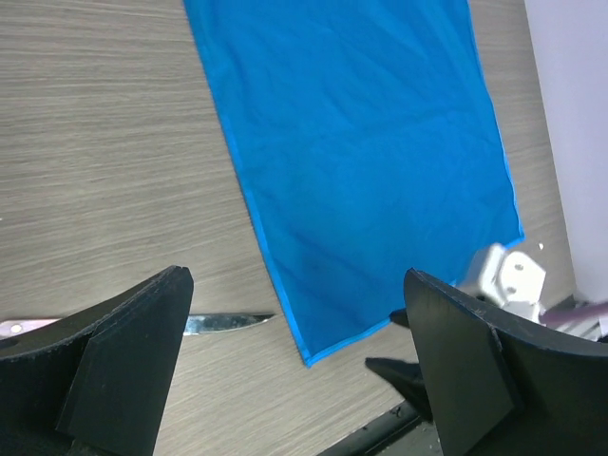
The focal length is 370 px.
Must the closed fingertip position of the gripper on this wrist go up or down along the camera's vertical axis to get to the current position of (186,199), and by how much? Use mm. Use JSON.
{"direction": "up", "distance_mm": 48}

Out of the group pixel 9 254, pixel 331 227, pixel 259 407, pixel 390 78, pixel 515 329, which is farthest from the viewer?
pixel 390 78

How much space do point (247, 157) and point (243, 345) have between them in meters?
0.196

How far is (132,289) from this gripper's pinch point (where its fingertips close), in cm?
6.1

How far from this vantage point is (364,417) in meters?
0.453

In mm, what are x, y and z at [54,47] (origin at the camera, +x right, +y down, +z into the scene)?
(-213, -155, 314)

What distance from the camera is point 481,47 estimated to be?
0.627 meters

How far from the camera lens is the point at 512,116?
66.2 cm

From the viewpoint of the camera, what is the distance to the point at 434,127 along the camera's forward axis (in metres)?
0.552

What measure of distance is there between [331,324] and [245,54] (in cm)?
31.7

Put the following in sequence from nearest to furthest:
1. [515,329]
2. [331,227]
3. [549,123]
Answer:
[515,329] → [331,227] → [549,123]

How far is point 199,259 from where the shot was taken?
0.365 meters

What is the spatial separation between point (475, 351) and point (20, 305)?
1.099ft

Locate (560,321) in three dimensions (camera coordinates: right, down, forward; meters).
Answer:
(0.487, 0.174, 0.702)

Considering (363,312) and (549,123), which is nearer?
(363,312)

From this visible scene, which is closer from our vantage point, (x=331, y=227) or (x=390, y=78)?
(x=331, y=227)

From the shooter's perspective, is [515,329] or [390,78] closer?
[515,329]

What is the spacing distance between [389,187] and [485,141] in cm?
23.8

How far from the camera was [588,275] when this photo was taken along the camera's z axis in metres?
0.760

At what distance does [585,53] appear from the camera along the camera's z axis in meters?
0.686

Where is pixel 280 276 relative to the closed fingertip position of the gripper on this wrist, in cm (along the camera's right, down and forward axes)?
(-2.3, 3.3, 25.8)

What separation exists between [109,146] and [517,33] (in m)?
0.736

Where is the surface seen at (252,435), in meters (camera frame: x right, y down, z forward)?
(-0.054, 0.211, 0.380)

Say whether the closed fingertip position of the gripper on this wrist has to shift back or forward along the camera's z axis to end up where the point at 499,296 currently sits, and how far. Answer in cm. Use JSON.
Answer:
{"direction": "forward", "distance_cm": 7.6}

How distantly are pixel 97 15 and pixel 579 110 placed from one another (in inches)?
31.93

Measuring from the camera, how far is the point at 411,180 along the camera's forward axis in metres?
0.521

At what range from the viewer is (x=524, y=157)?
2.207 feet
